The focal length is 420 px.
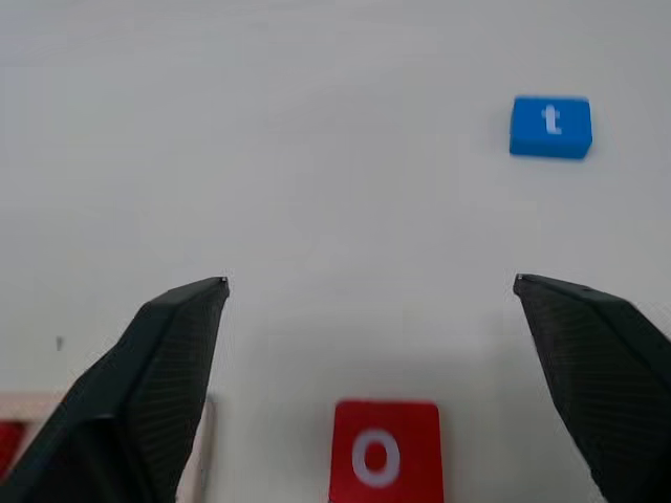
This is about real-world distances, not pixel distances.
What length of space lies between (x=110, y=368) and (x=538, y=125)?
18.7cm

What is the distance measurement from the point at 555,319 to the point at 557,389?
0.048 ft

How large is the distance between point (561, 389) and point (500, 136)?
0.140 metres

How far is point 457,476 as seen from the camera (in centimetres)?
11.0

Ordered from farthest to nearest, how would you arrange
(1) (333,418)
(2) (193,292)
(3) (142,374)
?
(1) (333,418) > (2) (193,292) > (3) (142,374)

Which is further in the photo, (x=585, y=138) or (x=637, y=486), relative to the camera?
(x=585, y=138)

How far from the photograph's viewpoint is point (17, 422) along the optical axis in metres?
0.140

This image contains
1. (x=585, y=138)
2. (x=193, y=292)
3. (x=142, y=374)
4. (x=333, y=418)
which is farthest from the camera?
(x=585, y=138)

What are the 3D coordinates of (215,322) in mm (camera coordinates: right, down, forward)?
(-27, 17, 96)

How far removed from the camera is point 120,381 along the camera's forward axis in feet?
0.197

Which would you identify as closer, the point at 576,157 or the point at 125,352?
the point at 125,352

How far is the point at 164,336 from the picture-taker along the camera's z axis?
0.068 meters

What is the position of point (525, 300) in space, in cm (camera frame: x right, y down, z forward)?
(4.8, 1.2, 10.0)

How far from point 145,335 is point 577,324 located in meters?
0.078

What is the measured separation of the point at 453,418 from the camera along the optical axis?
4.63 inches

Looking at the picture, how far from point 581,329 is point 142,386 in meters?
0.077

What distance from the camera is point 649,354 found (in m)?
0.064

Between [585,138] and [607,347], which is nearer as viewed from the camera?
[607,347]

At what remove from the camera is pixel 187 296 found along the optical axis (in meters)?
0.082

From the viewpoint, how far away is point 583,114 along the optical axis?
0.589ft

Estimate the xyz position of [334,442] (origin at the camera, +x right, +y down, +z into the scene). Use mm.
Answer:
(2, 55, 117)

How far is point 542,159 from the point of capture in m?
0.182
